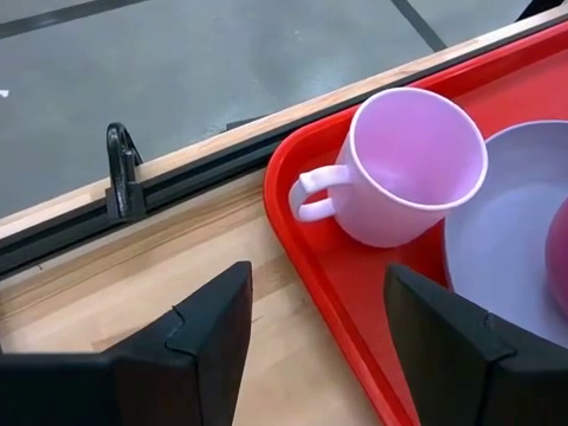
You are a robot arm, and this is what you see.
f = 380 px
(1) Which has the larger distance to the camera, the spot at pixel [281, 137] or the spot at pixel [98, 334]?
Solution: the spot at pixel [281, 137]
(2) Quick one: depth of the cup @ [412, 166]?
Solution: 30.1 cm
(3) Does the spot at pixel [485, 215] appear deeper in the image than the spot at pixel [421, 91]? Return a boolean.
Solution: true
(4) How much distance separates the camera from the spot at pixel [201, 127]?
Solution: 133.6 cm
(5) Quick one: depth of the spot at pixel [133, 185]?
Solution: 27.8 cm
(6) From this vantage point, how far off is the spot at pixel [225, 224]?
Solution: 30.2 cm
